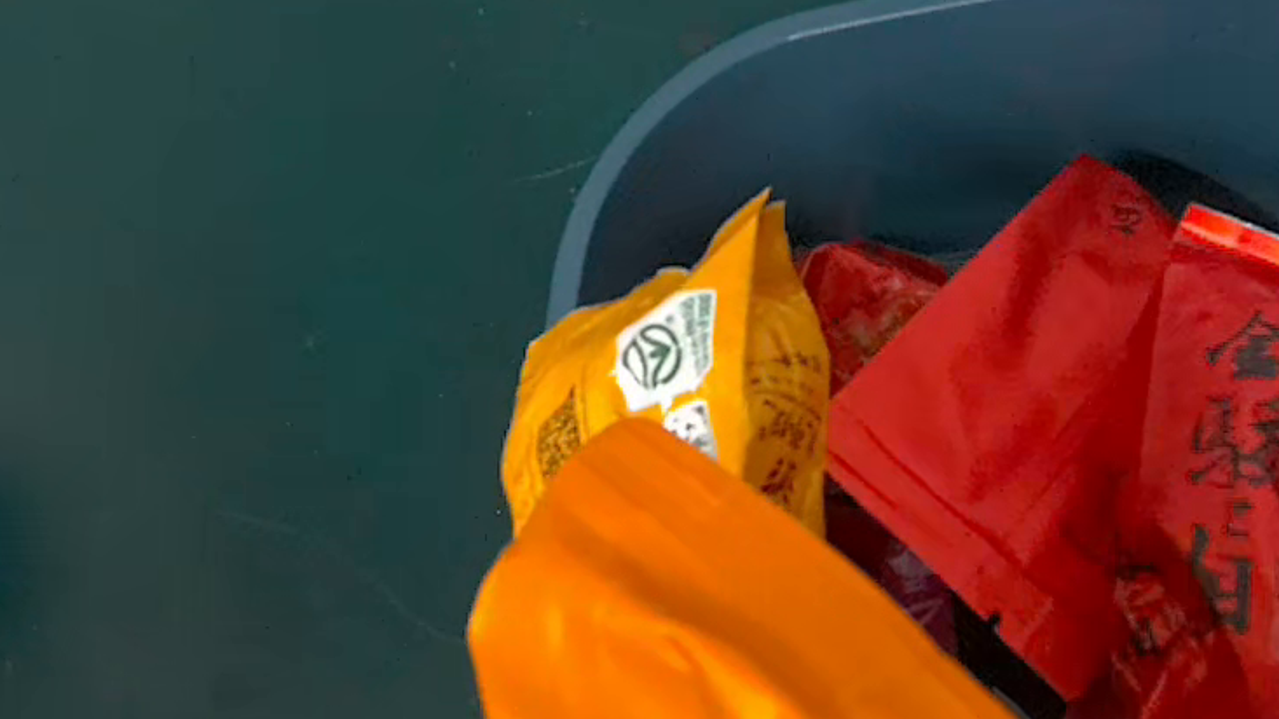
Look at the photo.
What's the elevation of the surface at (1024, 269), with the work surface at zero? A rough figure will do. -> It's 59 millimeters up.
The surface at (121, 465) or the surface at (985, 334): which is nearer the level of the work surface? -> The surface at (121, 465) is lower.
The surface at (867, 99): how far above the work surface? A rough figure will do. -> Its height is 58 millimeters.
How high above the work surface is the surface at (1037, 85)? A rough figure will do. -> Its height is 53 millimeters.
